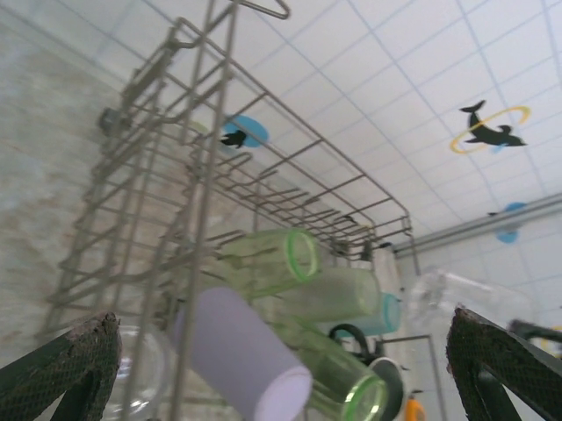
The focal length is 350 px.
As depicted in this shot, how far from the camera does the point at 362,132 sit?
0.587m

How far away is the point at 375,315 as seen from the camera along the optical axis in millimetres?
472

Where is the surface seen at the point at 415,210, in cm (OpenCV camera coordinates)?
(32.7, -0.3, 82.6)

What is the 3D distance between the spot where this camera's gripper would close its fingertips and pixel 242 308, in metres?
0.244

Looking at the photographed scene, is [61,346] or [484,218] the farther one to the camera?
[484,218]

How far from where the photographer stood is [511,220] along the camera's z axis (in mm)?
819

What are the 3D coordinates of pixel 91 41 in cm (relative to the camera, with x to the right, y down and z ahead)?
(-23.6, -21.4, 42.7)

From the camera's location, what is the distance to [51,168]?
349 mm

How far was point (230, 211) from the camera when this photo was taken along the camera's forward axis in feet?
1.715

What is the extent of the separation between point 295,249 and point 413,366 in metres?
0.592

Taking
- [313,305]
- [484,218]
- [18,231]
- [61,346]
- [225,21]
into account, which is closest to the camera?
[61,346]

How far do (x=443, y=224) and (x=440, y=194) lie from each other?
6.46 inches

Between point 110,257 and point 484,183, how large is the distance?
75.8cm

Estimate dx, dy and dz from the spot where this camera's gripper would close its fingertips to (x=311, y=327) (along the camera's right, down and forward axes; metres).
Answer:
(0.038, 0.112, 0.334)

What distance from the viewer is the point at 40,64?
0.379m

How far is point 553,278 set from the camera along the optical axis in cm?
74.7

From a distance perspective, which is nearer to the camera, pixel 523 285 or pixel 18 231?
pixel 18 231

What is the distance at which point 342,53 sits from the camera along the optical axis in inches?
17.83

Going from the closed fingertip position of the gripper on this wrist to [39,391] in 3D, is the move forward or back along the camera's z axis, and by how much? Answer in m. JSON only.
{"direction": "back", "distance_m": 0.031}

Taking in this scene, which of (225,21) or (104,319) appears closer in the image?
(104,319)

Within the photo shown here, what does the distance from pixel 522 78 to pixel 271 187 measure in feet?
1.370

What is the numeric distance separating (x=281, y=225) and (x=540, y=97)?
0.456m

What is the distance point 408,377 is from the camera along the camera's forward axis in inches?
30.02

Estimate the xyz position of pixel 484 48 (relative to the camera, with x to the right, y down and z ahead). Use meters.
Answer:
(0.272, -0.217, 0.452)

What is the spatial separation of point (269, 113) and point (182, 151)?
6.01 inches

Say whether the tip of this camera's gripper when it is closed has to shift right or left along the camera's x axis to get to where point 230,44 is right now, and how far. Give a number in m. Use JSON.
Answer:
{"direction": "left", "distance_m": 0.035}

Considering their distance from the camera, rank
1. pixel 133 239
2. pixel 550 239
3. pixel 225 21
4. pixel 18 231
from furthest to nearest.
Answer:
1. pixel 550 239
2. pixel 225 21
3. pixel 133 239
4. pixel 18 231
